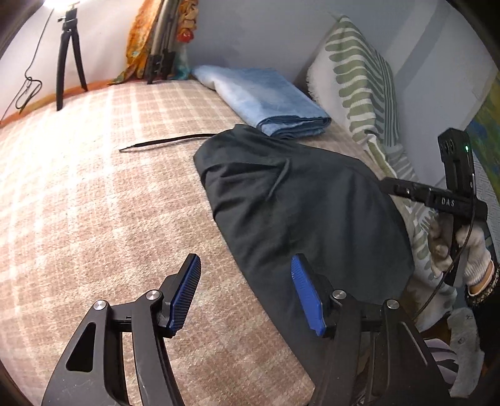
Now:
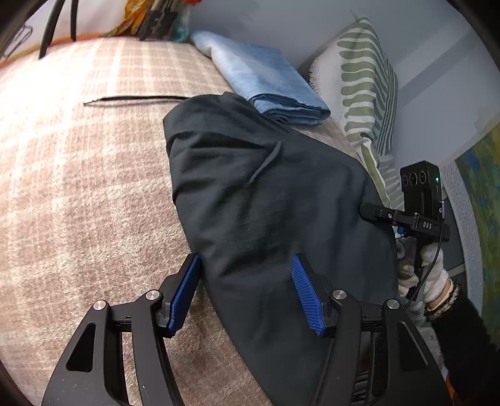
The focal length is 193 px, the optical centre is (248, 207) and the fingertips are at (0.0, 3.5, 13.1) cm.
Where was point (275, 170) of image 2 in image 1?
[288, 183]
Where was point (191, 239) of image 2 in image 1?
[231, 245]
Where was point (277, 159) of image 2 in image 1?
[288, 174]
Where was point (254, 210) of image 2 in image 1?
[275, 217]
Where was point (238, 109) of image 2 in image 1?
[250, 138]
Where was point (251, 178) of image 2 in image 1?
[269, 193]
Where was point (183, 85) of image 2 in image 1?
[198, 122]
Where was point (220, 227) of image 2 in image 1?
[251, 233]
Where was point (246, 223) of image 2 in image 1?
[270, 226]
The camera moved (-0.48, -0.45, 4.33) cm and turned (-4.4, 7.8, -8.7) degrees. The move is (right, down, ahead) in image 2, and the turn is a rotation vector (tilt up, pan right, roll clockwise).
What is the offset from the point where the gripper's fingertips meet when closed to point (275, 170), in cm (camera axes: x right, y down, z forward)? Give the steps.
Match in image 1: (288, 183)
Lens distortion: small
With the camera's turn undone = (288, 183) rotated by (4.4, -7.8, 8.7) degrees = (266, 173)
Shift in x = 266 − 275 = -9 px, too small to triangulate
Estimated depth ≈ 17.3 cm
Right of the camera = (x − centre x) × depth / focal length = (275 − 248) × 17.3 / 193 = 2.4 cm
Down from the camera = (y − centre y) × depth / focal length = (170 − 207) × 17.3 / 193 = -3.3 cm
Offset = (right, down, depth) − fingertips = (2.4, -3.3, 17.3) − (0.0, 3.5, 13.1) = (2.4, -6.8, 4.2) cm
Between the fingers? no
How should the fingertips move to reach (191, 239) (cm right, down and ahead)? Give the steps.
Match in image 1: (231, 245)
Lens distortion: small
With the camera's turn undone = (231, 245) rotated by (4.4, -7.8, 8.7) degrees = (200, 226)
Shift in y = 226 − 239 = -13 px
Pixels from centre = 226 − 207 = 19 px
Depth = (focal length × move down − pixels from centre × move ahead) / shift = (193 × (-0.45) − 19 × 4.33) / (-13) = (-86.85 − 82.27) / (-13) = -169.12 / (-13) = 13.0 cm
Right of the camera ≈ -4.1 cm
Down from the camera ≈ 2.3 cm
Offset = (right, down, depth) − fingertips = (-4.1, 2.3, 13.0) − (0.0, 3.5, 13.1) = (-4.1, -1.2, -0.1) cm
Between the fingers? maybe
